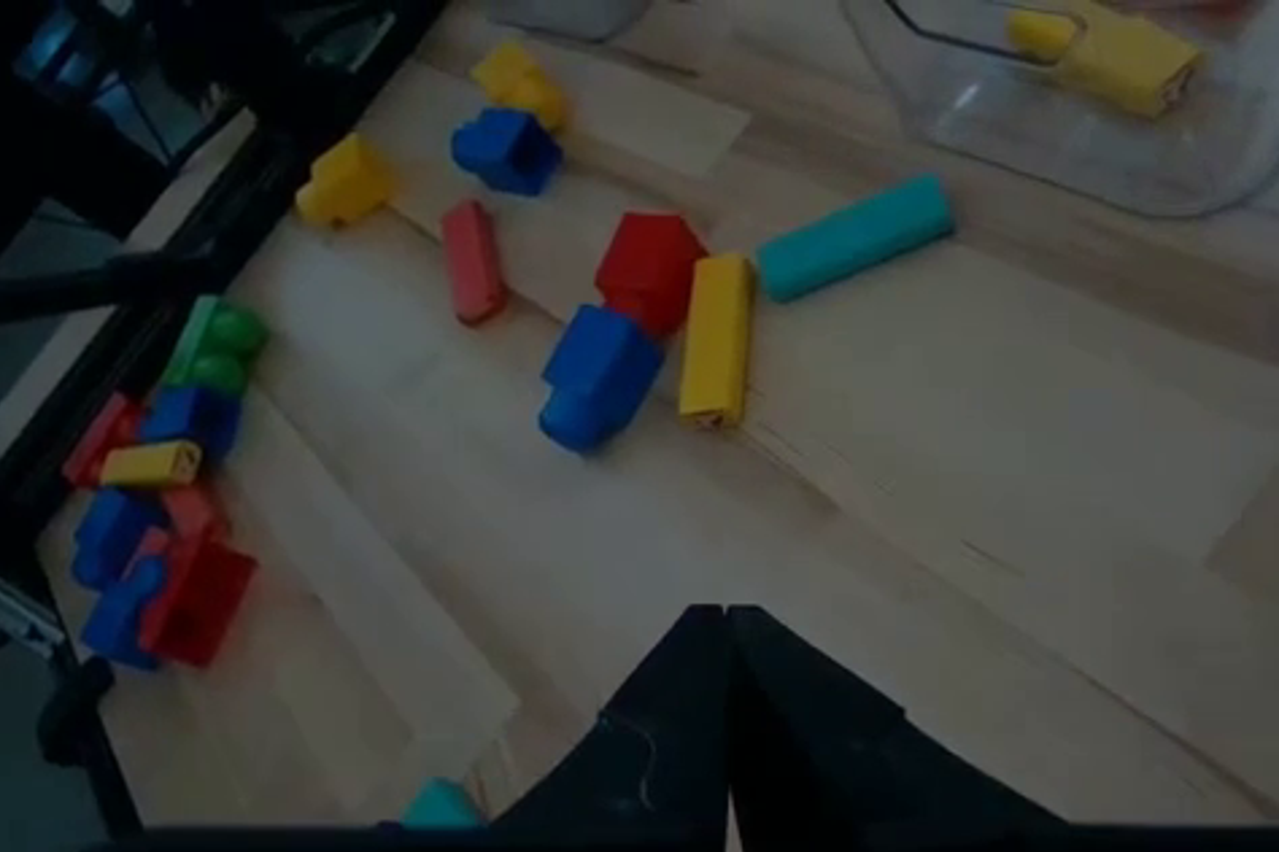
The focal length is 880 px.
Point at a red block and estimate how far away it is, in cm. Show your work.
Position in the image: (651, 257)
Edge pixels: (633, 320), (666, 217)
Size in pixels = √((666 − 633)² + (320 − 217)²) = 108 px
Real size ≈ 4.7 cm
Depth = focal length × real size / size in pixels = 880 × 4.7 / 108 = 38.3 cm
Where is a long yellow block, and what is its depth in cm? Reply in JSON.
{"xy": [147, 467], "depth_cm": 51.2}
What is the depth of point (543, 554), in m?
0.38
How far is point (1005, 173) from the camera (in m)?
0.34
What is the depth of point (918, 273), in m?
0.34
